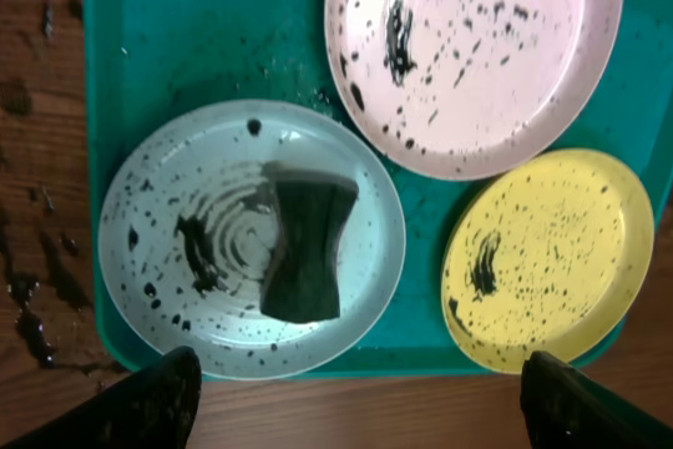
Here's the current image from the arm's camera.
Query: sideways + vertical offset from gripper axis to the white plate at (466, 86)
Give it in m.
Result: Shift 0.069 metres to the right and 0.037 metres up.
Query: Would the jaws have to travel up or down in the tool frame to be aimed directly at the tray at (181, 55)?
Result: For pointing at the tray at (181, 55), the required vertical shift in gripper coordinates is up.
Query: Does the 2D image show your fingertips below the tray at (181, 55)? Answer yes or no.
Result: Yes.
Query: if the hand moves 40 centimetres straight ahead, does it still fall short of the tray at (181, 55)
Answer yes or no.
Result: no
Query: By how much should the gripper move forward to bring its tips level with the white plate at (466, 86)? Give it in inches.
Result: It's 8.1 inches.
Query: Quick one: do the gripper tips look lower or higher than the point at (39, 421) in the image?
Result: In the image, the gripper tips appear higher than the point at (39, 421).
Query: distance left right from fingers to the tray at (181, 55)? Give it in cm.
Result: About 10.2 centimetres to the left, I think.
